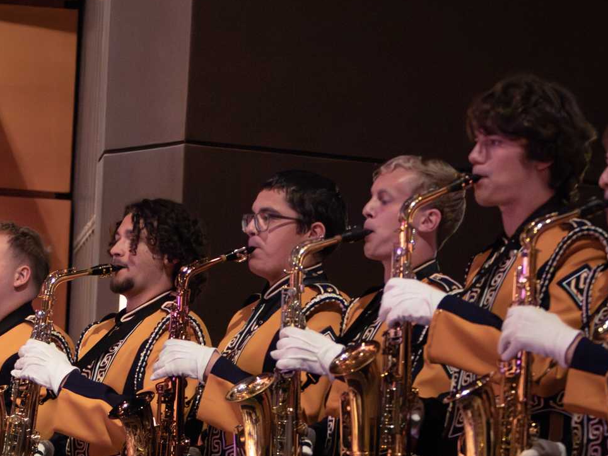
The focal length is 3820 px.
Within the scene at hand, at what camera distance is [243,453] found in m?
8.99

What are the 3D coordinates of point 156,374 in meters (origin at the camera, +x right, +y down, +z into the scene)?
(-0.37, 0.37, 9.49)

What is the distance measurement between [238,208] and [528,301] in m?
4.40

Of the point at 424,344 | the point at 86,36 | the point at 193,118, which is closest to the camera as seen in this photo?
the point at 424,344

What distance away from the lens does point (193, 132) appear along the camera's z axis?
40.2ft

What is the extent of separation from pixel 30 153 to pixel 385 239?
672 cm

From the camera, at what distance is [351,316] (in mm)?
9218

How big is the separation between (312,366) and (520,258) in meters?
0.72

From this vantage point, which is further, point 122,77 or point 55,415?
point 122,77

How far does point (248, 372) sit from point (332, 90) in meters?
3.14

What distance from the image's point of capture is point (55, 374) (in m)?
9.83

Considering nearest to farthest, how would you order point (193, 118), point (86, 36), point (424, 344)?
point (424, 344), point (193, 118), point (86, 36)

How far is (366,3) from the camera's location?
12.6 m

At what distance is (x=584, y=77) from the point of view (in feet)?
42.2

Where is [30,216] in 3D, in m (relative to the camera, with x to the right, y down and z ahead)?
(-1.12, -0.05, 15.67)

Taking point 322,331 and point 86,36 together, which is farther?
point 86,36

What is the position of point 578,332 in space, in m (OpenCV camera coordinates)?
(0.53, 0.20, 7.39)

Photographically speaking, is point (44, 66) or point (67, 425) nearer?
point (67, 425)

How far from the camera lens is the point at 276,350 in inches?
345

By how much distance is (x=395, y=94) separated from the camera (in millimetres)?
12575

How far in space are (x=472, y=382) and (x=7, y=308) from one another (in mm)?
3741

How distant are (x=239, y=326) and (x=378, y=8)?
108 inches

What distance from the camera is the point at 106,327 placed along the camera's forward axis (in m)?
10.9
